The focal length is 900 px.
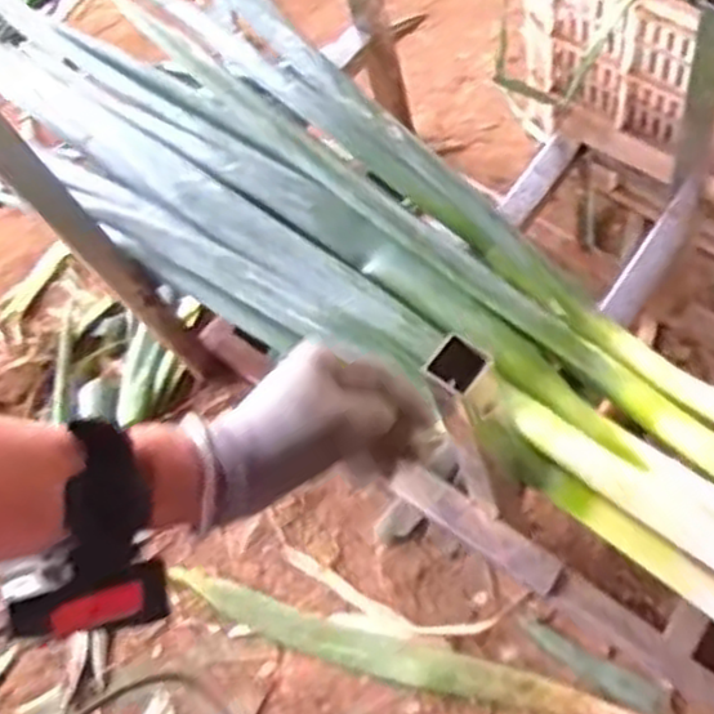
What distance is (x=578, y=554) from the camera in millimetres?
793

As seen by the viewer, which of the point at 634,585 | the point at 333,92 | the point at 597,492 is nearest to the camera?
the point at 597,492

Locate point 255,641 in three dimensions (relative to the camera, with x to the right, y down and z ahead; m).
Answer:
(-0.079, 0.239, 0.854)

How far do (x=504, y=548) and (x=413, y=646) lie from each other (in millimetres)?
215

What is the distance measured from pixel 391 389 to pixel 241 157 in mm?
255

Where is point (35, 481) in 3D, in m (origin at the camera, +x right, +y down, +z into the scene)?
(-0.134, 0.050, 0.430)

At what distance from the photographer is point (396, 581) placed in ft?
2.705

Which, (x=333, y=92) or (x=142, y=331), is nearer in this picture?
(x=333, y=92)

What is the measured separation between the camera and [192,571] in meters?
0.867

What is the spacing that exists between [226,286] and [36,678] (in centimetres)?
41.7

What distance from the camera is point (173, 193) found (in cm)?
70.3

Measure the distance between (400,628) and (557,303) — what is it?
0.321 m

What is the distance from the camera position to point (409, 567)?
32.42 inches

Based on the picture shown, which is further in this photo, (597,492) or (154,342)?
(154,342)

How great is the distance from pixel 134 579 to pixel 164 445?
0.213 ft

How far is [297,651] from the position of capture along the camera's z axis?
0.832 m

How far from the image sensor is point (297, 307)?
632 millimetres

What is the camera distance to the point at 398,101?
34.99 inches

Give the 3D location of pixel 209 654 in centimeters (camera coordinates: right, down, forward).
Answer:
(-11.7, 24.6, 85.0)

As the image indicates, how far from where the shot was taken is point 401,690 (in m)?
0.795

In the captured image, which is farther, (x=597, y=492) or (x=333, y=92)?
(x=333, y=92)

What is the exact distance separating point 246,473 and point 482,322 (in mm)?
235

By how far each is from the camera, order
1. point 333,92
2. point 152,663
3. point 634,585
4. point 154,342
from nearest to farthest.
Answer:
point 333,92
point 634,585
point 152,663
point 154,342
